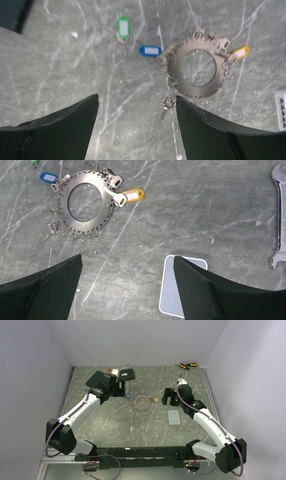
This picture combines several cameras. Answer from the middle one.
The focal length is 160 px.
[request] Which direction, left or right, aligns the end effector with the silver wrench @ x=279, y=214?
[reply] right
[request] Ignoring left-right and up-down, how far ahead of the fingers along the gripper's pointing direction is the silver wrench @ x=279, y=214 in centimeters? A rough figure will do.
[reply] 11 cm
